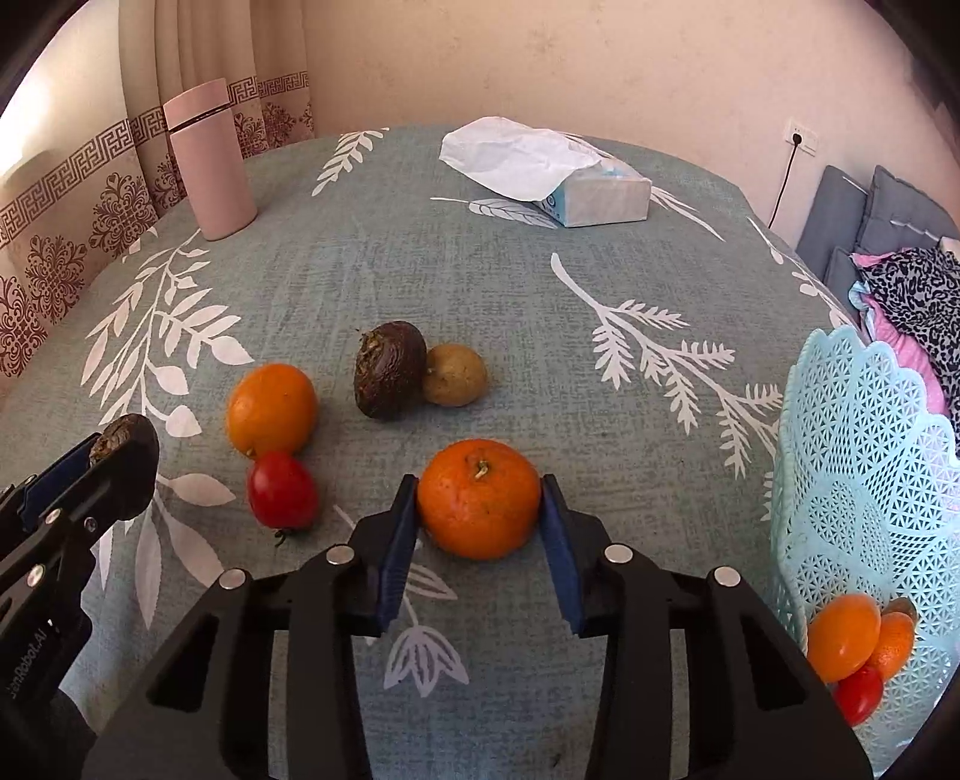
The span of the brown fruit seen at (455, 380) from edge to edge is 0.024 meters.
Weighing the red fruit seen at (281, 491) against the brown fruit seen at (455, 380) for camera distance, the nearer is the red fruit.
